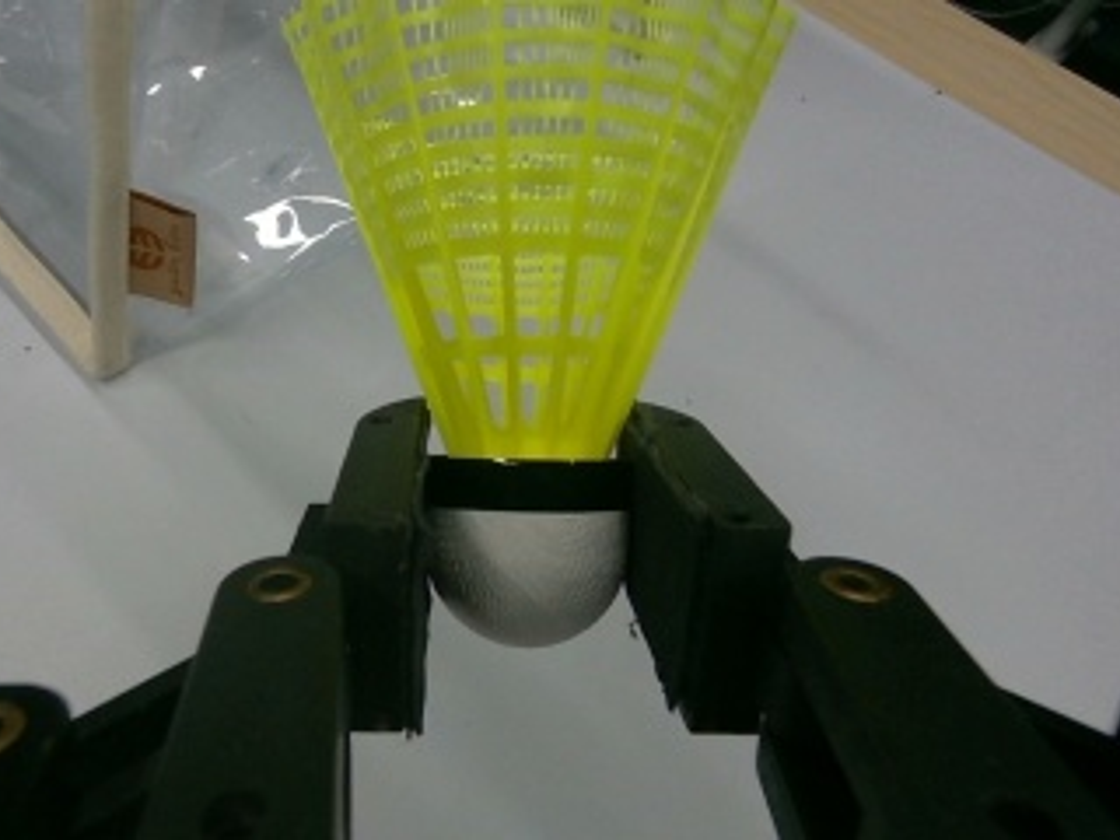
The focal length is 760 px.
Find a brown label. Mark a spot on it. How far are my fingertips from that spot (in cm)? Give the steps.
Where the fingertips would meet: at (521, 463), depth ≈ 11.2 cm
Brown label: at (159, 243), depth ≈ 19.8 cm
Forward = object depth - fingertip depth = 19.8 - 11.2 = 8.6 cm
Right of the fingertips ≈ -8.7 cm
Down from the fingertips ≈ -5.2 cm
Straight-line distance = √(forward² + right² + down²) = √(8.6² + (-8.7)² + (-5.2)²) = 13.3 cm
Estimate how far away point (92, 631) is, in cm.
19.1
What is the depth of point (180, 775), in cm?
4.9
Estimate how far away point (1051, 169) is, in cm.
29.1
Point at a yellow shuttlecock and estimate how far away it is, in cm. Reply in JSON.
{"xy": [537, 124], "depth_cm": 7.9}
